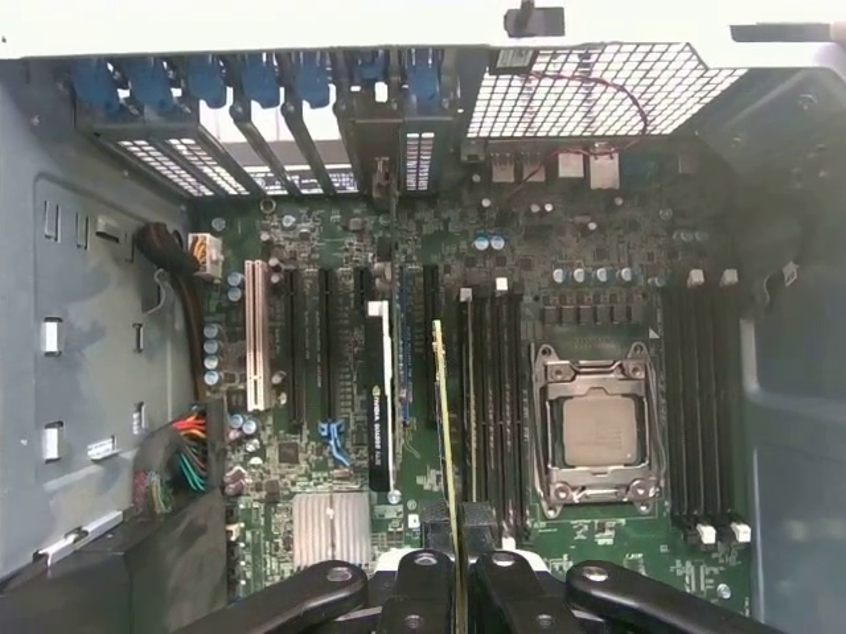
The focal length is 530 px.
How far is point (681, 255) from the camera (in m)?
0.318
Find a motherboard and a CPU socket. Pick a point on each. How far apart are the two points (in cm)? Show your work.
Motherboard: at (553, 278), depth ≈ 30.8 cm
CPU socket: at (598, 439), depth ≈ 30.6 cm
Offset in the image plane ≈ 9.8 cm
Depth offset = 30.8 − 30.6 = 0.2 cm
Straight-line distance = √(offset in the image plane² + depth offset²) = √(9.8² + 0.2²) = 9.8 cm
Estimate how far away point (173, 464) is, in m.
0.269
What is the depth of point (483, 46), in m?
0.167
